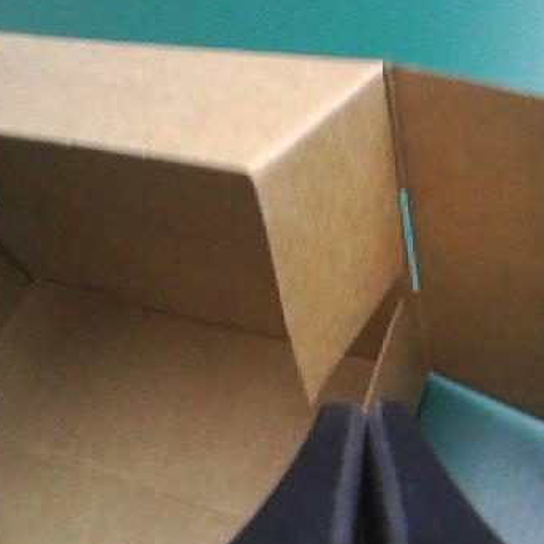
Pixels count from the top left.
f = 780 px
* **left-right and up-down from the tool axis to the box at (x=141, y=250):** 122 millimetres to the left, 80 millimetres down
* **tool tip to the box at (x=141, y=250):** 338 millimetres
